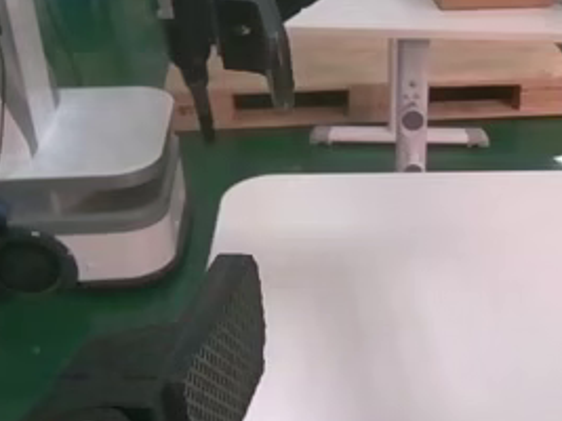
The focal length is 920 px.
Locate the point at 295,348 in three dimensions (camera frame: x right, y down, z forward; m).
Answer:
(0.014, 0.106, 0.719)

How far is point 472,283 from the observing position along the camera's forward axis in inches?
29.58

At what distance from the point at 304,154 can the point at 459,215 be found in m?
1.761

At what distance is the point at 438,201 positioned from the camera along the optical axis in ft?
2.843

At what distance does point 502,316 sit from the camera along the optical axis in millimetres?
711

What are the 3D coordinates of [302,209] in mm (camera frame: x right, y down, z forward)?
(24, -1, 885)

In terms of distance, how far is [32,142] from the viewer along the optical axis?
2059mm

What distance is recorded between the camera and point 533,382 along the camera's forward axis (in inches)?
25.37

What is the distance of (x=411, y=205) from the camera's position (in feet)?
2.850

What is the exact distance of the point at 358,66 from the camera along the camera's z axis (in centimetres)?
278.4

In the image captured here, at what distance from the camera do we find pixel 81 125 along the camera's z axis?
2.177 meters

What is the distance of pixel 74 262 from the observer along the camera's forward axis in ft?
6.751

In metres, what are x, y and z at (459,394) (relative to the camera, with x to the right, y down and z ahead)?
(0.128, 0.132, 0.647)
